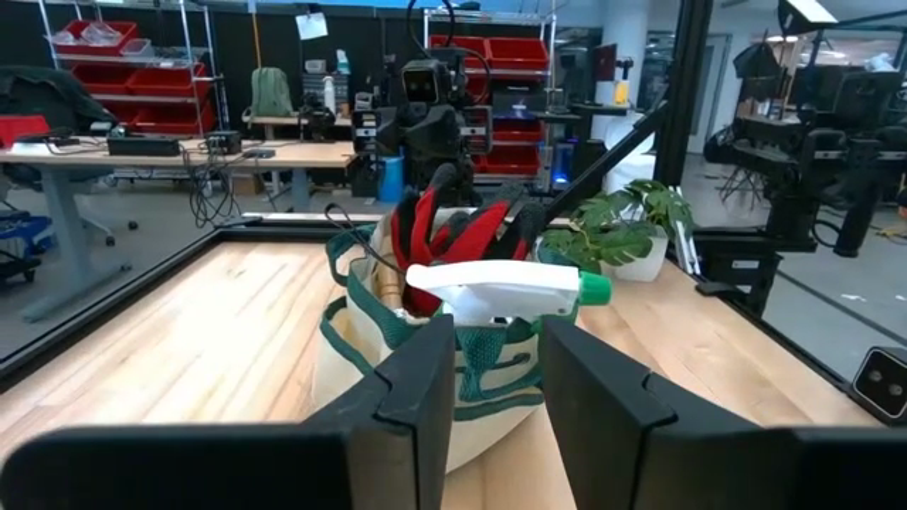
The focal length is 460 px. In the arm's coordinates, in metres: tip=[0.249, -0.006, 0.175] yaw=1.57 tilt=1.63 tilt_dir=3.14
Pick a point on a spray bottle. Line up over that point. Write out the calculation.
Spray bottle: at (495, 288)
Where the gripper would land: below the image
Gap right in the image: about 0.008 m
Gap up in the image: about 0.095 m
Image right, in the arm's axes = (cos(yaw), sin(yaw)) = (cos(1.57), sin(1.57)) = (0.001, 1.000)
Image up, in the arm's axes = (-sin(yaw), cos(yaw)) = (-1.000, 0.001)
Move = gap right * image right + gap up * image up = 0.008 * (0.001, 1.000) + 0.095 * (-1.000, 0.001) = (-0.095, 0.008) m
Goal = tip + move = (0.249, -0.006) + (-0.095, 0.008) = (0.154, 0.002) m
Distance to move = sqrt((-0.095)^2 + 0.008^2) = 0.095 m
Lined up to begin with (within 0.02 m)? 0.095 >= 0.02, so no
